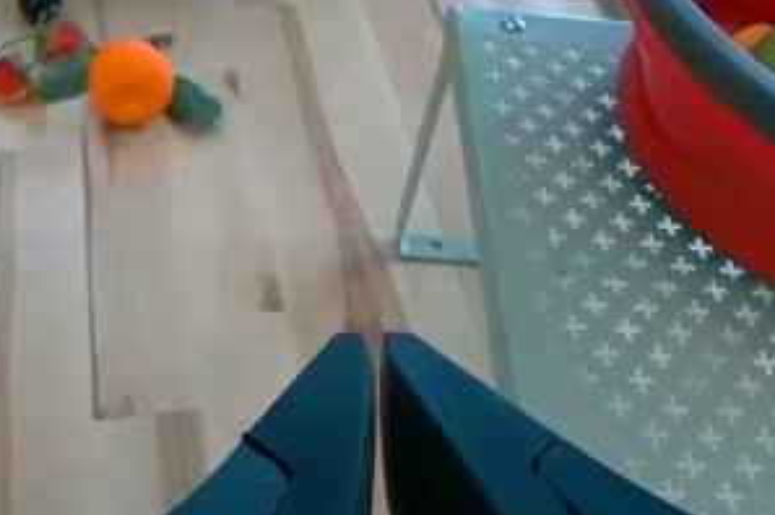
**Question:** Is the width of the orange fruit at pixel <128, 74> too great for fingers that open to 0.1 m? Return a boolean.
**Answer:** false

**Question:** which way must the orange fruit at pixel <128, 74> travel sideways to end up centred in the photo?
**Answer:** right

